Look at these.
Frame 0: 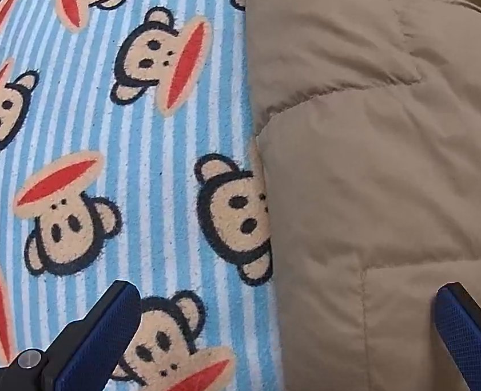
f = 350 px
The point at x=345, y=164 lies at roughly 0.128 meters from the camera.
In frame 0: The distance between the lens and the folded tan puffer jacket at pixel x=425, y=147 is 0.119 meters.
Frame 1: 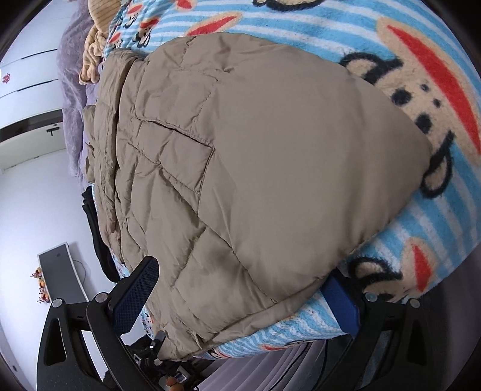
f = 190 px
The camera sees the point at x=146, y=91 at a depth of 0.154 meters.
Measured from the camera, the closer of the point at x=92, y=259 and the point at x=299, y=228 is the point at x=299, y=228.
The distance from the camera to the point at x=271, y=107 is 0.073 meters.
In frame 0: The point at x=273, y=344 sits 0.197 meters from the camera.
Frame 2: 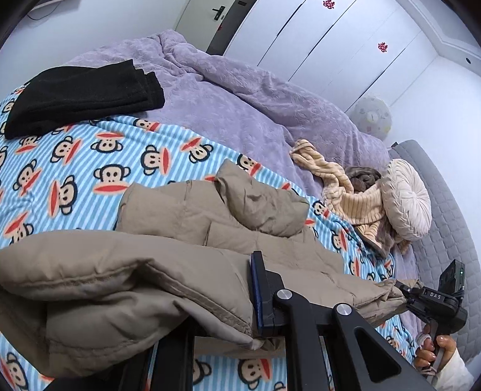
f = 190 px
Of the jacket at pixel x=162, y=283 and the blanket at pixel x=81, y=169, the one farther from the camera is the blanket.
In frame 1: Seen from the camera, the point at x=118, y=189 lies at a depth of 0.295 meters.
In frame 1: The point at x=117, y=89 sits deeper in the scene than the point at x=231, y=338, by 0.027 meters.
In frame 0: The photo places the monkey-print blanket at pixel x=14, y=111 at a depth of 0.230 meters.
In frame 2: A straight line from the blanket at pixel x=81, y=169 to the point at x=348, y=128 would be 0.957 meters long.
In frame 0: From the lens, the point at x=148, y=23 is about 0.244 meters away.
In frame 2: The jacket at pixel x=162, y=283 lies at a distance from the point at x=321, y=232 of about 0.557 meters.
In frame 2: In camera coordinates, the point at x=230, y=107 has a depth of 0.679 meters.
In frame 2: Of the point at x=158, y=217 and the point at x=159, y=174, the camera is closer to the point at x=158, y=217.
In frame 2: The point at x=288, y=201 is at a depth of 0.454 meters.
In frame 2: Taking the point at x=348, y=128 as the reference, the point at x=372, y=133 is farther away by 0.837 meters.
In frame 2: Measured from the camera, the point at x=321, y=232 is 0.540 meters away.
